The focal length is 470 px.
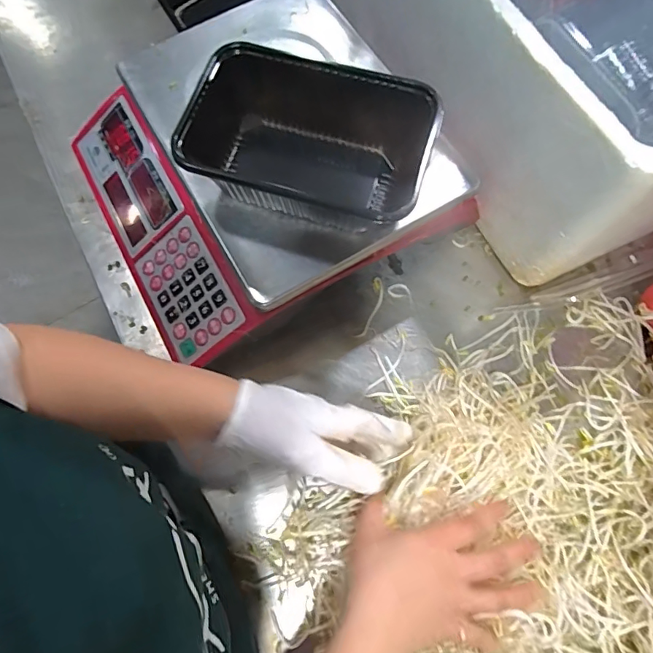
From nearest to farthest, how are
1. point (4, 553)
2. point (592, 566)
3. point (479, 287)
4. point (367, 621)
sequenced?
1. point (4, 553)
2. point (367, 621)
3. point (592, 566)
4. point (479, 287)

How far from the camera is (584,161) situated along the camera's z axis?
339mm

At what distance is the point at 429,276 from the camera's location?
49.7 centimetres

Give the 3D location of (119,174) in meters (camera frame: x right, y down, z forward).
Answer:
(-0.214, -0.156, 0.467)

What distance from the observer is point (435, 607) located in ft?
1.08

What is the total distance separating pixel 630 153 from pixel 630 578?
33.3cm

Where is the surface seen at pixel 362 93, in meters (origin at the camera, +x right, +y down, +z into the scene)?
(0.028, -0.183, 0.364)

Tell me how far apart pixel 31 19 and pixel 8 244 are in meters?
1.09

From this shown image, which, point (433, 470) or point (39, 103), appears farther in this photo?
point (39, 103)

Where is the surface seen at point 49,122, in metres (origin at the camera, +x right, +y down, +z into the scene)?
(-0.333, -0.245, 0.537)

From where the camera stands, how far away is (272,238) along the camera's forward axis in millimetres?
382

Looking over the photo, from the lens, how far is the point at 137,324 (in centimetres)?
47.1

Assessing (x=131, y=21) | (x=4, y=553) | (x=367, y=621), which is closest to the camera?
(x=4, y=553)

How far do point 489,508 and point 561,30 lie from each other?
35.4 cm

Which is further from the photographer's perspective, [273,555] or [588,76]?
[273,555]

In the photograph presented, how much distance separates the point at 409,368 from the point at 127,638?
0.33 metres

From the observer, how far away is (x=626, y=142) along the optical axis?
310mm

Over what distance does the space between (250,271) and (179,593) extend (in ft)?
0.74

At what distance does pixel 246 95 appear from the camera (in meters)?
0.38

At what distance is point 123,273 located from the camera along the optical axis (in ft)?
1.60

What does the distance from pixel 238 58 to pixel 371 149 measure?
0.428ft

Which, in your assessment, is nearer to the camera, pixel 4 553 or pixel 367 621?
pixel 4 553

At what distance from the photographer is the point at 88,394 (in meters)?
0.33
